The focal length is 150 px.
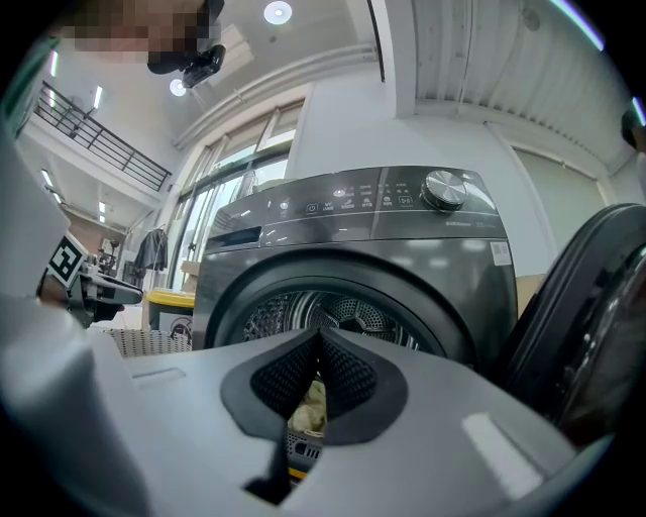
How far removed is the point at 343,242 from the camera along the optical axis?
19.9 cm

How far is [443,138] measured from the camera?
975mm

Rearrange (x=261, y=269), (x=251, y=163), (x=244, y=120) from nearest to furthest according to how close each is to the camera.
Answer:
(x=261, y=269), (x=251, y=163), (x=244, y=120)

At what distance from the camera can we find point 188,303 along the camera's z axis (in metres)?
0.606

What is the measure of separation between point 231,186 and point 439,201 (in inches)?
111.09

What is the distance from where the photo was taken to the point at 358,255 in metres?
0.191

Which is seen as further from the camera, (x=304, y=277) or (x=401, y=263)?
(x=304, y=277)

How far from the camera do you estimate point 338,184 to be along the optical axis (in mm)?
232

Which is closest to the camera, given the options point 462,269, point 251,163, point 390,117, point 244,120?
point 462,269

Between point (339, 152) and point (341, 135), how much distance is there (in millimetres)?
273

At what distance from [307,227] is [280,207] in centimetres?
7.3

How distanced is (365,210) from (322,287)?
0.400 feet

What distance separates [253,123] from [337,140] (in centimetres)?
311.8

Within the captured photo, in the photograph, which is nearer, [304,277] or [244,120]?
[304,277]

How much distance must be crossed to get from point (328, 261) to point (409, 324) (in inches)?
5.19

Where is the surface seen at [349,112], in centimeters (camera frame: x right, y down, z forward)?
(34.2, -163.9, 139.7)

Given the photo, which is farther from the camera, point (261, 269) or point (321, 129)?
point (321, 129)

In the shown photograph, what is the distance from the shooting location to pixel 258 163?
2.107 m

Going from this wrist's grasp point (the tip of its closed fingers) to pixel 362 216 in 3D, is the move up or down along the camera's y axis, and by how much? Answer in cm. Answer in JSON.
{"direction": "up", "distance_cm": 10.3}

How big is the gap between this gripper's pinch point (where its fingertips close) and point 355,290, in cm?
9.8

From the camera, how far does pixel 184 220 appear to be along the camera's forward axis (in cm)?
241.8

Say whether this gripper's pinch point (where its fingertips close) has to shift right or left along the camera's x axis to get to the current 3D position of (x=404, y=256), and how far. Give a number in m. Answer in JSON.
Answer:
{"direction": "right", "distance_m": 0.109}

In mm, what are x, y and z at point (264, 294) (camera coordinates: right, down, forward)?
(-87, 65, 228)

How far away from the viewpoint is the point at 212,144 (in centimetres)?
332.5

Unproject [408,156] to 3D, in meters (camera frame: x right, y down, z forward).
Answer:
(0.727, -0.803, 1.040)

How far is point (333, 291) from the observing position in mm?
200

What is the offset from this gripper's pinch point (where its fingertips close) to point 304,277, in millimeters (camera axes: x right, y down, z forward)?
(-16, -18, 109)
